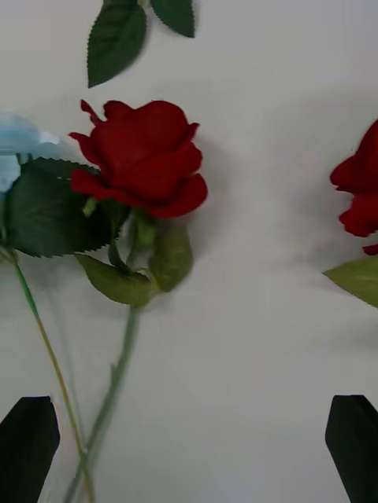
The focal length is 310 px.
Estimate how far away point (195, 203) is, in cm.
20.6
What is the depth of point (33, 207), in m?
0.22
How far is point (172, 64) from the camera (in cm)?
25.0
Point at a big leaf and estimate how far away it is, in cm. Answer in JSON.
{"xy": [118, 34], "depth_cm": 25.8}
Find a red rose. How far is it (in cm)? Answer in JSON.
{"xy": [360, 175], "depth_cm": 16.6}
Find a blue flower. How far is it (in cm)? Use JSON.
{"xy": [15, 135], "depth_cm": 23.4}
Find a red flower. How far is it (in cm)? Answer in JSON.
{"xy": [153, 158], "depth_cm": 18.7}
